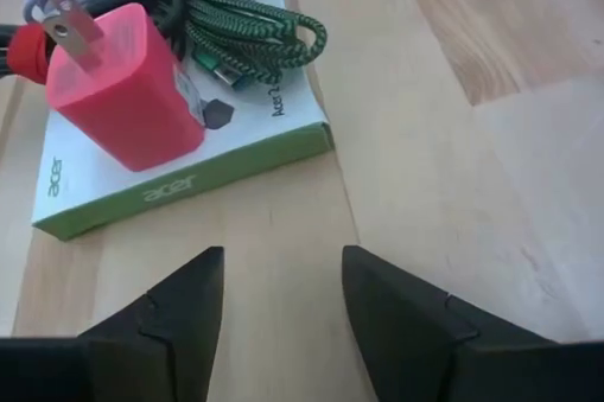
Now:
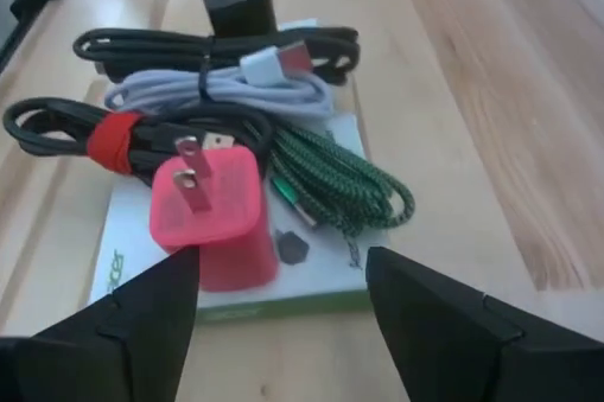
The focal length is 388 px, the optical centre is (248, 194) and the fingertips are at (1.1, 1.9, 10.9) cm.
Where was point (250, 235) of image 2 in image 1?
[142, 77]
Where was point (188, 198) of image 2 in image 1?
[76, 59]
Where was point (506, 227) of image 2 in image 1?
[441, 55]
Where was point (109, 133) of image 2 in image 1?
[24, 40]
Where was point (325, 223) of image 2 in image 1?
[245, 78]
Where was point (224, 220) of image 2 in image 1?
[114, 69]
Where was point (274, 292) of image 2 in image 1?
[201, 156]
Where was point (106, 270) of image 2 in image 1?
[47, 176]
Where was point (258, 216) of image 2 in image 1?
[147, 56]
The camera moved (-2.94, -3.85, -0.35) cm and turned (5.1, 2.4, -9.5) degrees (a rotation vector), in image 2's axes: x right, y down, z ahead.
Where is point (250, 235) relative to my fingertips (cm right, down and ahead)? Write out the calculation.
Same point in image 1: (142, 77)
Lens distortion: small
Without the rotation = (142, 77) rotated by (-5.1, -2.4, 9.5) degrees = (145, 96)
Disparity in y = 96 - 235 = -139 px
Pixels from centre = 96 - 194 = -98 px
Depth = (focal length * move down - pixels from centre * move ahead) / disparity = (388 * (-3.85) - (-98) * (-0.35)) / (-139) = (-1493.8 - 34.3) / (-139) = -1528.1 / (-139) = 11.0 cm
Right of the camera = (x - centre x) * depth / focal length = (250 - 248) * 11.0 / 388 = 0.1 cm
Down from the camera = (y - centre y) * depth / focal length = (235 - 194) * 11.0 / 388 = 1.2 cm
Offset = (right, down, depth) - fingertips = (0.1, 1.2, 11.0) - (1.1, 1.9, 10.9) = (-1.0, -0.7, 0.1) cm
Is that point where the fingertips would close? yes
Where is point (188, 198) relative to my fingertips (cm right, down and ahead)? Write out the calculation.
Same point in image 1: (76, 59)
Lens distortion: small
Without the rotation = (76, 59) rotated by (-5.1, -2.4, 9.5) degrees = (83, 67)
Disparity in y = 67 - 198 = -131 px
Pixels from centre = 67 - 194 = -127 px
Depth = (focal length * move down - pixels from centre * move ahead) / disparity = (388 * (-3.85) - (-127) * (-0.35)) / (-131) = (-1493.8 - 44.45) / (-131) = -1538.25 / (-131) = 11.7 cm
Right of the camera = (x - centre x) * depth / focal length = (188 - 248) * 11.7 / 388 = -1.8 cm
Down from the camera = (y - centre y) * depth / focal length = (198 - 194) * 11.7 / 388 = 0.1 cm
Offset = (right, down, depth) - fingertips = (-1.8, 0.1, 11.7) - (1.1, 1.9, 10.9) = (-2.9, -1.8, 0.8) cm
Is that point where the fingertips would close? maybe
